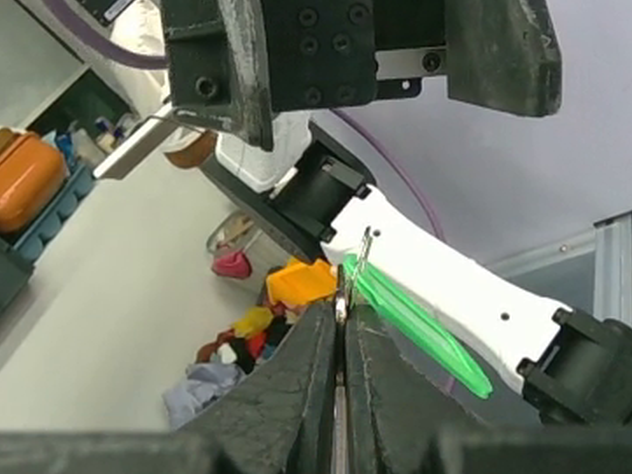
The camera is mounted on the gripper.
Hey, which is nearer the camera, point (238, 240) or point (592, 257)? point (592, 257)
Which would the camera see as farther away: point (137, 280) or point (305, 438)? point (137, 280)
Tell me how far into the scene point (161, 385) sits, measured from the camera. Answer in m. Digits only. 2.60
Depth-wise, which is further back, point (244, 287) or point (307, 37)? point (244, 287)
Estimate the distance that separates point (238, 240) and point (592, 257). Answer in m. Digits only. 2.26
What distance separates point (161, 385) from point (305, 438) in m? Digits only. 2.64
